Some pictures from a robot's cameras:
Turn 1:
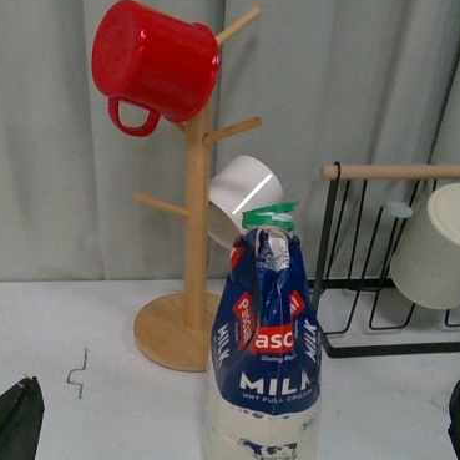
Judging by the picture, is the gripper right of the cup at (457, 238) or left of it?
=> left
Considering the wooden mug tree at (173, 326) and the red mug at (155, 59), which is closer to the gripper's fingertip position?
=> red mug
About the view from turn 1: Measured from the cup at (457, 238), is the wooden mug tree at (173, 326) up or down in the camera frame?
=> down
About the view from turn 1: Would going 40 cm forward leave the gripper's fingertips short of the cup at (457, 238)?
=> No.
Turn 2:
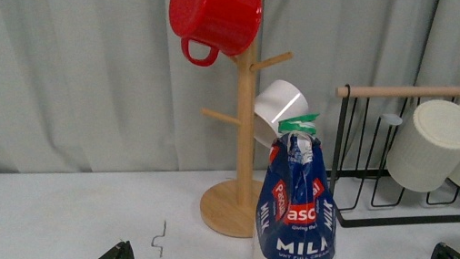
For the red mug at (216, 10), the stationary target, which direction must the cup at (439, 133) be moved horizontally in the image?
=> left
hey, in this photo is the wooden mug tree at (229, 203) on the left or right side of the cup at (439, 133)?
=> left
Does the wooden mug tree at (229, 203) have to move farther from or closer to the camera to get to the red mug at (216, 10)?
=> closer
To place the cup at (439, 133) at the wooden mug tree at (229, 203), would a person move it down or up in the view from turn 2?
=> down
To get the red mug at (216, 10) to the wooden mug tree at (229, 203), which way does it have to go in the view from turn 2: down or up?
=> down
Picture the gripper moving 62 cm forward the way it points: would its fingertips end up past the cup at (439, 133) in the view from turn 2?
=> Yes.
